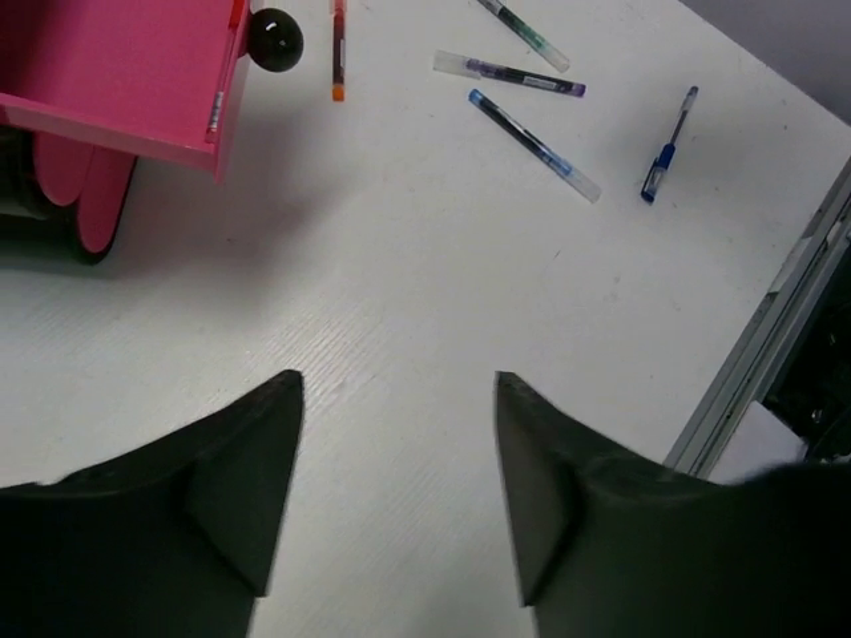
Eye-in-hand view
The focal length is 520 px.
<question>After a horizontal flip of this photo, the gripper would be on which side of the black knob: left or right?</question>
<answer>Left</answer>
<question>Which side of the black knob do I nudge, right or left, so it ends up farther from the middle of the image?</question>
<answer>Right</answer>
